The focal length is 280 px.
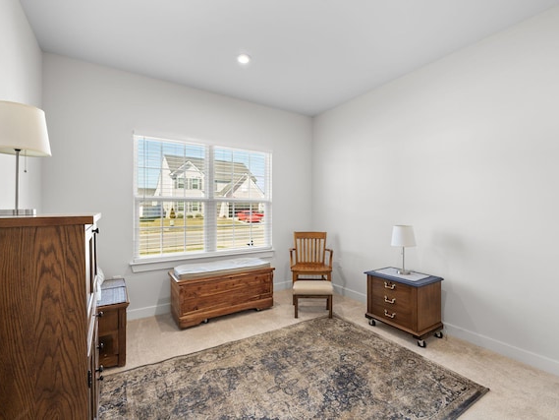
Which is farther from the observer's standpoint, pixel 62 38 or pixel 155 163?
pixel 155 163

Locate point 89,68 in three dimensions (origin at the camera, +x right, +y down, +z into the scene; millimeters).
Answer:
(-1981, -1482, 2952)

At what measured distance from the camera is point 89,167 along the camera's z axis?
2972 mm

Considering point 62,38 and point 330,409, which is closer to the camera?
point 330,409

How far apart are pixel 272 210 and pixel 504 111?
2896 mm

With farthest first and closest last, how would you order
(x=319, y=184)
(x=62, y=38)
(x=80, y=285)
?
1. (x=319, y=184)
2. (x=62, y=38)
3. (x=80, y=285)

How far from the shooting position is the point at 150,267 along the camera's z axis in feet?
10.7

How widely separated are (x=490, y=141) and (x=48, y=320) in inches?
127

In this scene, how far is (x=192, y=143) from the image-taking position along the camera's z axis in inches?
140

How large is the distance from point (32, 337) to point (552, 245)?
10.5 ft

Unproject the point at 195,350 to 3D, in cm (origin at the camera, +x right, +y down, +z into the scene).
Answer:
(-75, 125, 248)

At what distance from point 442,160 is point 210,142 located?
2.75 meters

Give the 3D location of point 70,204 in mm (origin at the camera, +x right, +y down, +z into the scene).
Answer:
(-2132, -60, 2884)

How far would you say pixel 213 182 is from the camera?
147 inches

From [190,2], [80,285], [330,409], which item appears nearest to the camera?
[80,285]

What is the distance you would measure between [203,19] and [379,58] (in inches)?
68.2

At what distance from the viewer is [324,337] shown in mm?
2694

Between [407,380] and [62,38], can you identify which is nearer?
[407,380]

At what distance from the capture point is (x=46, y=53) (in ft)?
9.11

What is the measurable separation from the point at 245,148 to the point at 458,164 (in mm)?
2622

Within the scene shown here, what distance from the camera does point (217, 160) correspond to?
3.77 metres

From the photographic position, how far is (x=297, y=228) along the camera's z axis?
445 centimetres

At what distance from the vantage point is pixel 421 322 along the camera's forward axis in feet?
8.27
